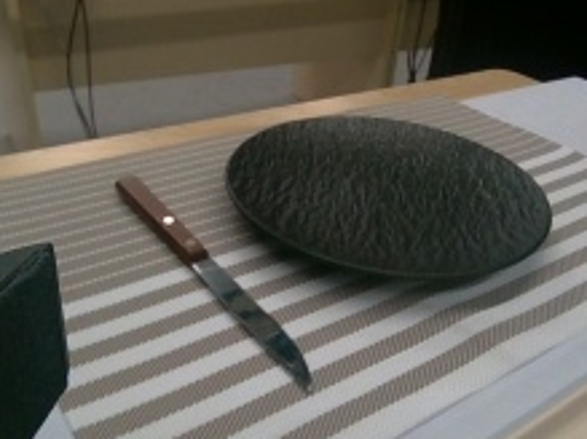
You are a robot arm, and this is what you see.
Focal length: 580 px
Pixel column 320, row 416 is at a depth of 0.24 m.
A straight line from pixel column 403, row 368 to pixel column 320, row 416 would be 0.05 m long.
Seen from the camera, pixel column 258, row 309 lies at a depth of 0.29 m.
